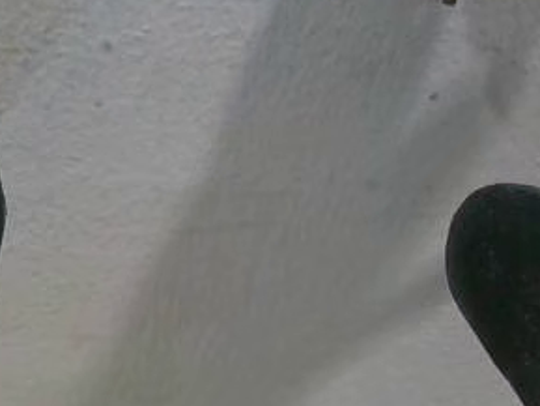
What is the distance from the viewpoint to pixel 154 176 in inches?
7.87

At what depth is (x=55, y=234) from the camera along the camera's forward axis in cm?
20.5

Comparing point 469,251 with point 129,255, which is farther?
point 129,255

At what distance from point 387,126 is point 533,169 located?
1.97 inches

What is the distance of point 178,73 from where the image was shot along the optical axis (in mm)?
179

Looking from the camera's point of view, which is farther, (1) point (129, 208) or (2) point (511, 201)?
(1) point (129, 208)

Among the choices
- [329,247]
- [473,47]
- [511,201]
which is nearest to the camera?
[511,201]

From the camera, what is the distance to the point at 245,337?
256 millimetres

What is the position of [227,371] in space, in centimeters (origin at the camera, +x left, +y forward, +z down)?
(1.6, 26.5, 5.7)

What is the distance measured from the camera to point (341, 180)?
0.215 meters

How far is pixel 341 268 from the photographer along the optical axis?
0.792 ft

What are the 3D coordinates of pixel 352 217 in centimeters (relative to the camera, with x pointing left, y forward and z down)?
(-2.3, 22.7, 0.4)

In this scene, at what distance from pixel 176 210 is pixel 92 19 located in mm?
64

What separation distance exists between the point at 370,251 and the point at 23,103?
11.6 cm

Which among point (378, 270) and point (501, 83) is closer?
point (501, 83)

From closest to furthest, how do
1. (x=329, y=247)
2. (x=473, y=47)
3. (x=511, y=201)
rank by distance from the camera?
(x=511, y=201) → (x=473, y=47) → (x=329, y=247)

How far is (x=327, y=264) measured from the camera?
0.239 metres

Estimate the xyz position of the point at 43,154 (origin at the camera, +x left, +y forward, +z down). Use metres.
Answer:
(0.057, 0.186, -0.012)

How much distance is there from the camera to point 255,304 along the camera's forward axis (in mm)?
245

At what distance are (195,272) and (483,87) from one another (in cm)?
9.6

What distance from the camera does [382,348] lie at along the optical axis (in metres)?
0.275

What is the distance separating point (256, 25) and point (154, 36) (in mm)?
24

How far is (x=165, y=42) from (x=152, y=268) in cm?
7.7
